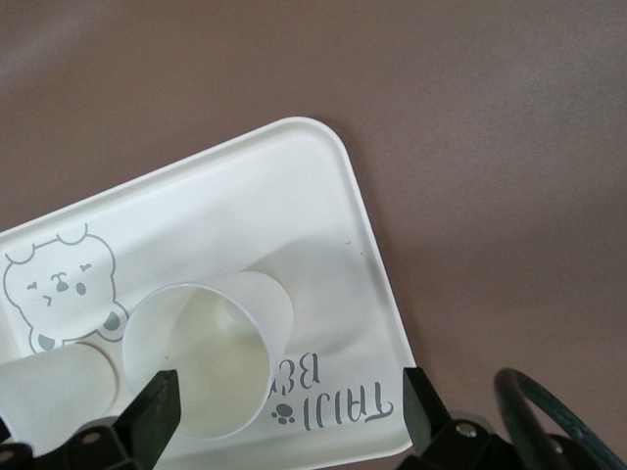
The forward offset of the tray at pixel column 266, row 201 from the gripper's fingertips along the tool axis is 9.3 centimeters.
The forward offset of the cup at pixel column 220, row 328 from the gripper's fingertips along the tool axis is 9.6 centimeters.
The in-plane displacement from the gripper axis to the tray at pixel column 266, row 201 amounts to 2.0 centimeters left and 7.3 centimeters up.
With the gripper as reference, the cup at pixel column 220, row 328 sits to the left.
